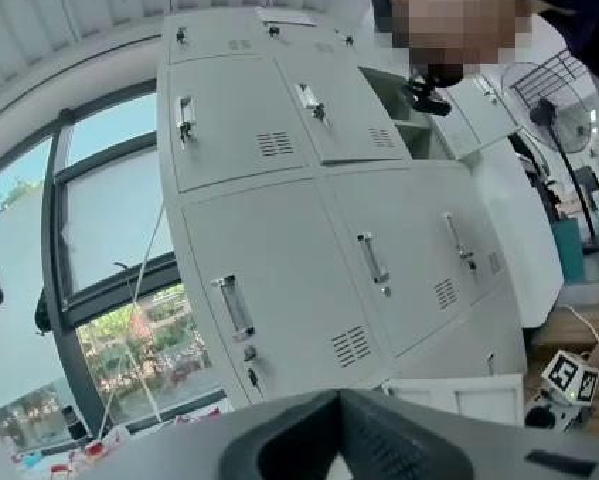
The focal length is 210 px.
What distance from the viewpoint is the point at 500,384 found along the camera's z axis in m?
0.18

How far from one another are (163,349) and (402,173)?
1.22 meters

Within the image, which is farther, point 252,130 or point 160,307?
point 160,307

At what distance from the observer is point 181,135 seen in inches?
15.94

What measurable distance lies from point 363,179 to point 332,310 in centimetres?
30.5

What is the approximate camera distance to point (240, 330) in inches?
12.75

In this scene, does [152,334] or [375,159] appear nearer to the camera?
[375,159]

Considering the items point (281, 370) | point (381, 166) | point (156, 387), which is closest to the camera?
point (281, 370)

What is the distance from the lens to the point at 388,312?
38.6 centimetres

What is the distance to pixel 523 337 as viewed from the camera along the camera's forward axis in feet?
1.52

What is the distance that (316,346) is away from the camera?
1.107 feet

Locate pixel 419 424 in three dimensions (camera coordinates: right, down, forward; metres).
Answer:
(0.043, 0.067, 0.052)

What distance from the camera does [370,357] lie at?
347mm

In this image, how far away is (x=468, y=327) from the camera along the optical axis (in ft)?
1.36

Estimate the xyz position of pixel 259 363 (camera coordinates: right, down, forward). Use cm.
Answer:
(-7.1, 19.8, 31.1)

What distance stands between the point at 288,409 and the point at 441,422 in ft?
0.21

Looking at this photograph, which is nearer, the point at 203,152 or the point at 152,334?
the point at 203,152

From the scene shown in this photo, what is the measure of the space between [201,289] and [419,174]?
588mm

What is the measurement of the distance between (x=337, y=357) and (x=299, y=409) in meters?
0.30

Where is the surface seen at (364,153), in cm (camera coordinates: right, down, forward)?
(15.1, -21.5, 50.0)

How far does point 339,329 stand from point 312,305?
68 millimetres

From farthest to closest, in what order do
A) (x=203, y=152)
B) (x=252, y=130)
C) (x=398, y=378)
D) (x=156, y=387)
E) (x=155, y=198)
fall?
(x=155, y=198) → (x=156, y=387) → (x=252, y=130) → (x=203, y=152) → (x=398, y=378)

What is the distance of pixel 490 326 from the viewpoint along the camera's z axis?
436 mm
